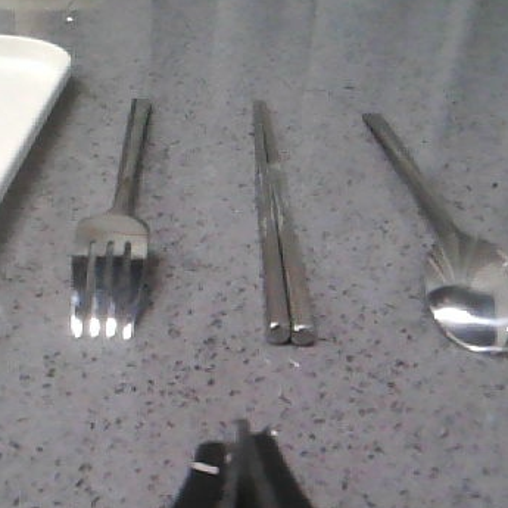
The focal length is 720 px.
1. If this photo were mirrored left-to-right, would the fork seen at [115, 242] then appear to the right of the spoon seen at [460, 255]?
Yes
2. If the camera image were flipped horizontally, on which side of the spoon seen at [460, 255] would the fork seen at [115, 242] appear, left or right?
Right
